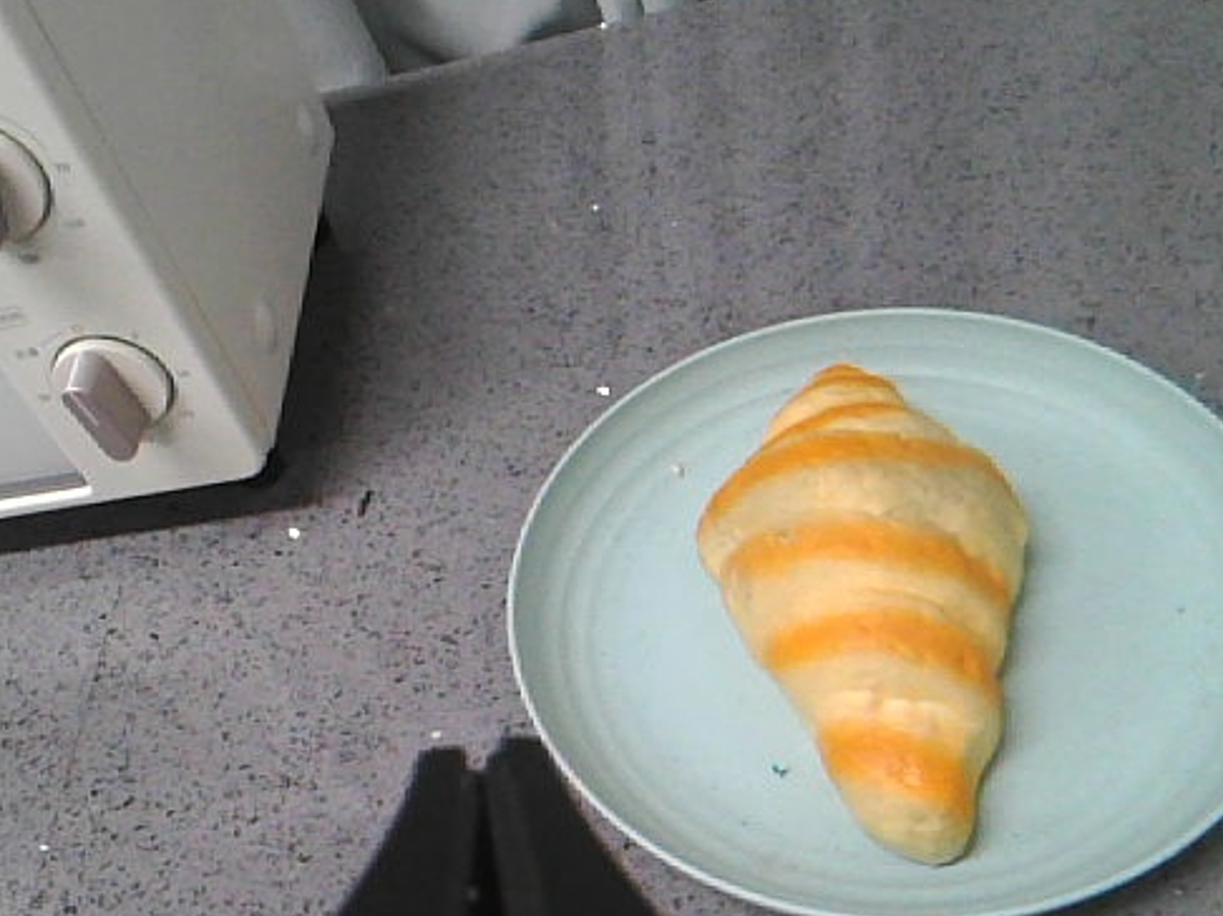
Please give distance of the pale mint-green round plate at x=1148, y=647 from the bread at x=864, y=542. 8.0 cm
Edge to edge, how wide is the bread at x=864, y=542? 7.7 cm
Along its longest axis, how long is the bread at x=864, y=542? 11.3 cm
